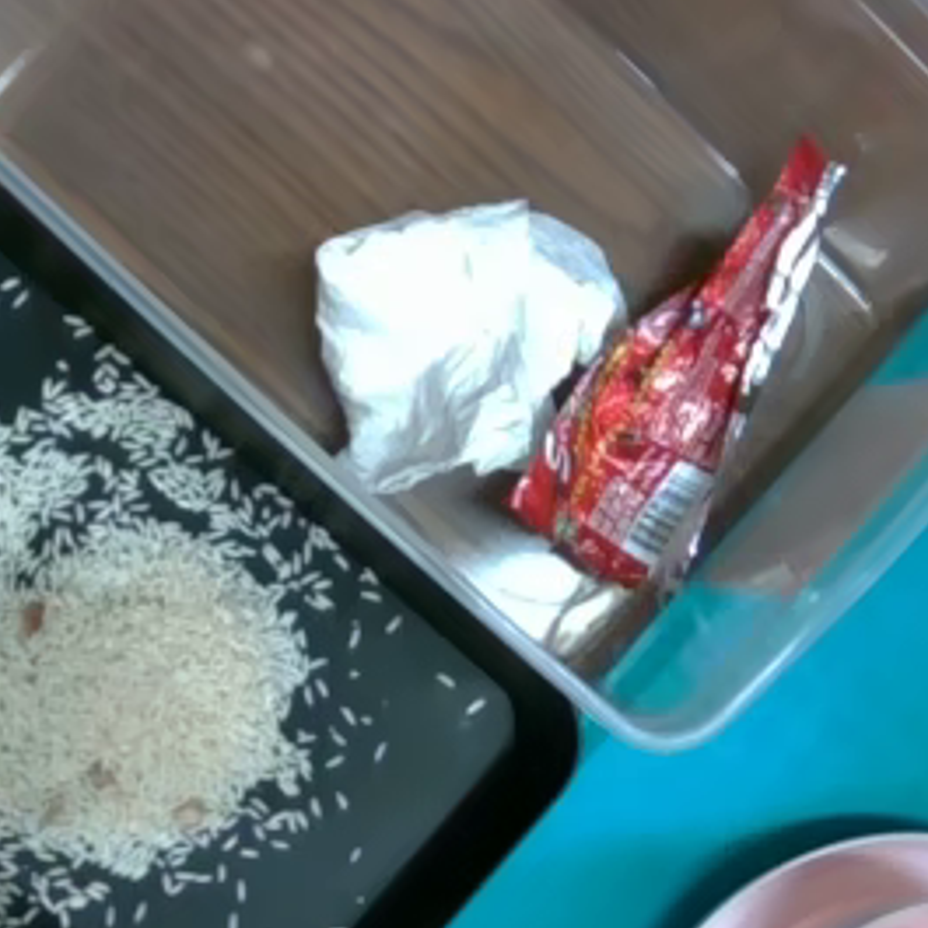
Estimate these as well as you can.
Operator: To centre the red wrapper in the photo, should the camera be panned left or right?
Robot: right
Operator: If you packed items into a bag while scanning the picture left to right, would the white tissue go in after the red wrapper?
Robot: no
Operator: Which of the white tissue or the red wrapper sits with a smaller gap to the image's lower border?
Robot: the red wrapper
